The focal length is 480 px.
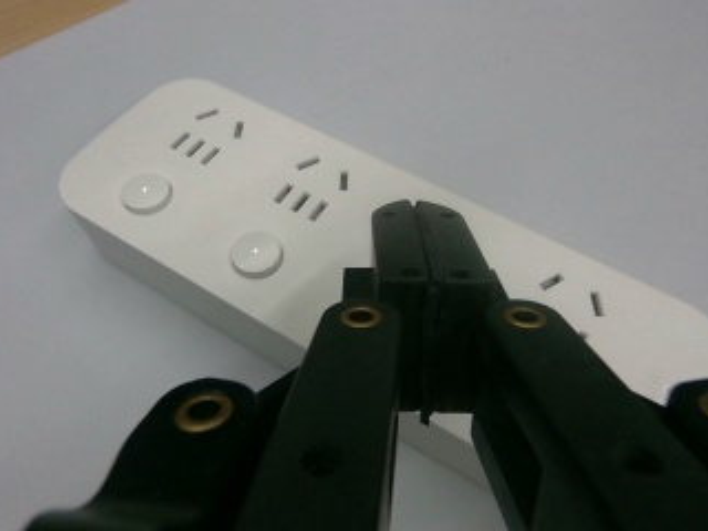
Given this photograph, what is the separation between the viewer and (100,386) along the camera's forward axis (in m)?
0.155

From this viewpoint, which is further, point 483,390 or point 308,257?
point 308,257

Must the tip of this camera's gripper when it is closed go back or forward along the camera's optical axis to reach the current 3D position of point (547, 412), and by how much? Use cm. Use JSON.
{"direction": "back", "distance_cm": 5.3}

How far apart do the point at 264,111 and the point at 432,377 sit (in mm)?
122

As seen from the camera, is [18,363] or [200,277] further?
[18,363]

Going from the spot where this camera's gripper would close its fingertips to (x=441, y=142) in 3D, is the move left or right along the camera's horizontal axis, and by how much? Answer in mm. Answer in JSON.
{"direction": "right", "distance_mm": 23}

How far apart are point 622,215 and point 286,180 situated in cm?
13.4

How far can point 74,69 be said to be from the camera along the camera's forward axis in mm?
229

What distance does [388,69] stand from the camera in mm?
231

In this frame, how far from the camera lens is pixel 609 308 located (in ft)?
0.437

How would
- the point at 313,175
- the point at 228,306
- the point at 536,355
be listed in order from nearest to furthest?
the point at 536,355
the point at 228,306
the point at 313,175

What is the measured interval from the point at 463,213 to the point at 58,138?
0.568ft

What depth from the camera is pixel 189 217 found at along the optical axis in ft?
0.487

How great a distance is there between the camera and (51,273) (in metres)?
0.175

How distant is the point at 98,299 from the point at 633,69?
0.262 m

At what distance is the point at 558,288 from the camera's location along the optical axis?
13.7 cm

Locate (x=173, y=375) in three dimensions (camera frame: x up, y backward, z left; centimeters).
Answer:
(-3.5, -15.6, 5.7)

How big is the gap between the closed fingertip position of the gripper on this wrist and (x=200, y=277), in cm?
6.5

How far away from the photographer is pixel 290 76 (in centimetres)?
22.8

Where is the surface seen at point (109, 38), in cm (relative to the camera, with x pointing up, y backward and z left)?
(11.2, -24.1, 12.0)

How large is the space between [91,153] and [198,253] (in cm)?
5.5

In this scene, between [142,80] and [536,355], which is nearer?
[536,355]

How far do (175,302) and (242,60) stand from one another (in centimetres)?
13.0

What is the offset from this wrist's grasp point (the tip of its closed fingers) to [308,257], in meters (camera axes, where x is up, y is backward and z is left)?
(0.004, -0.031, 0.029)

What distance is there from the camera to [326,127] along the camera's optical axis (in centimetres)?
21.2

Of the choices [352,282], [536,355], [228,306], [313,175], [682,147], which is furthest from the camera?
[682,147]

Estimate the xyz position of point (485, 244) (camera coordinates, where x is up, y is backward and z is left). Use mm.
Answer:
(6, -144, -40)
